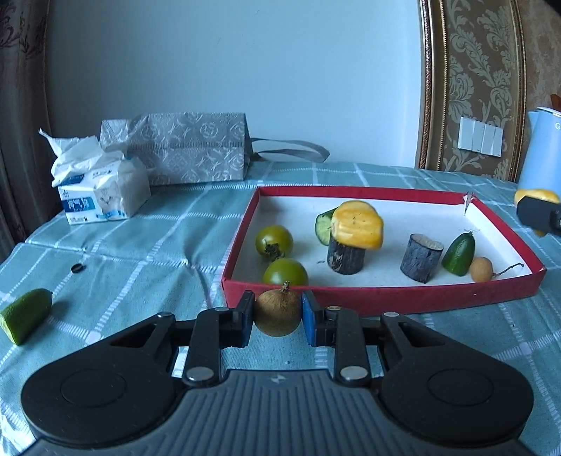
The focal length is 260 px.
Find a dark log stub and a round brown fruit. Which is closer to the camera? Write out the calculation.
Dark log stub: at (345, 257), depth ≈ 21.7 cm
Round brown fruit: at (277, 312), depth ≈ 12.9 cm
Comparison: 12.9 < 21.7
Answer: round brown fruit
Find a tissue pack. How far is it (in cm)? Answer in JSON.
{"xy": [101, 189], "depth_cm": 30.5}
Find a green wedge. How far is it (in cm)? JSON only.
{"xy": [458, 254], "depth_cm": 20.8}
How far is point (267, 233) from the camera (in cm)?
23.6
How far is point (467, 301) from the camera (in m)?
0.169
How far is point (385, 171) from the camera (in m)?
0.502
